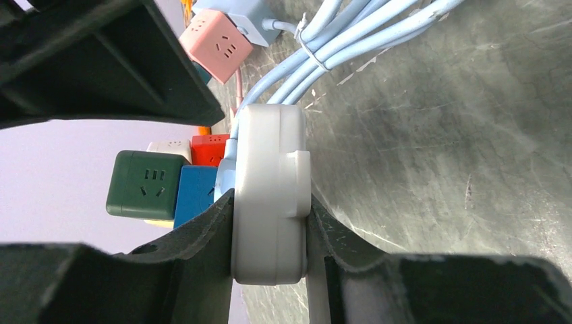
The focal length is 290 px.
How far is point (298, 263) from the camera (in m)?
0.116
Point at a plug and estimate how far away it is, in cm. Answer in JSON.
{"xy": [213, 42], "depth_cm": 33.1}
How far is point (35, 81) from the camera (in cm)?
11.3
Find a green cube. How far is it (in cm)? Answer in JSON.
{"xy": [144, 187], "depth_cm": 24.7}
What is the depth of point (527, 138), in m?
0.137
